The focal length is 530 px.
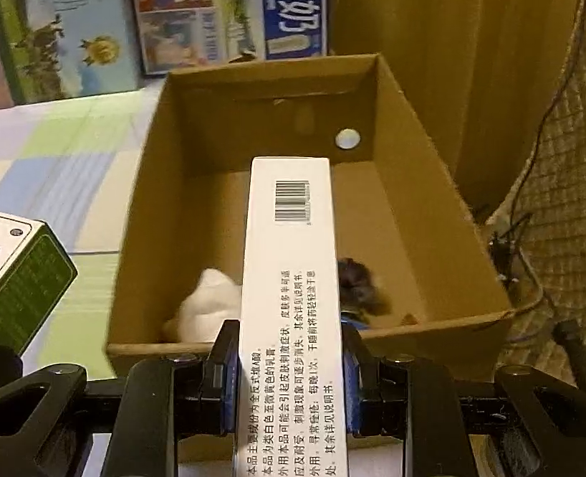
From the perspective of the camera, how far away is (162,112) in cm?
46.0

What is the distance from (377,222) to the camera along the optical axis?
52.3 cm

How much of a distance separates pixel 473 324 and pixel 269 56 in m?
0.592

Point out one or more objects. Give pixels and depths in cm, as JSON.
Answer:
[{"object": "white medicine box", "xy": [293, 298], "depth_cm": 12.9}, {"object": "cardboard box", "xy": [433, 169], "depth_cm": 38.0}]

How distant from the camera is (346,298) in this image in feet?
1.341

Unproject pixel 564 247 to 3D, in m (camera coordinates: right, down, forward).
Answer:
(0.455, 0.020, 0.819)

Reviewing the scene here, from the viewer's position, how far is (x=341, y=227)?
0.521m

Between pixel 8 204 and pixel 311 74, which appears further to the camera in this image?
pixel 8 204

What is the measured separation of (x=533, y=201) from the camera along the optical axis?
0.907m

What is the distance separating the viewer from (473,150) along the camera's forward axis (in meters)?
1.019

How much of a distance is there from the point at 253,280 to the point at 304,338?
21 millimetres

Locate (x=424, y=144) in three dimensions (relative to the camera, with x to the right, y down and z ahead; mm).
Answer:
(100, -71, 396)

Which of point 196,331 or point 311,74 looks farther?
point 311,74

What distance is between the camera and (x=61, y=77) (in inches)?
28.26

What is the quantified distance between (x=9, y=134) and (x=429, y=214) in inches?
23.32

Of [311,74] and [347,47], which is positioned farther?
[347,47]

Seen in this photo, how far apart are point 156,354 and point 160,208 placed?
0.213m

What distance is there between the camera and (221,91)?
519mm
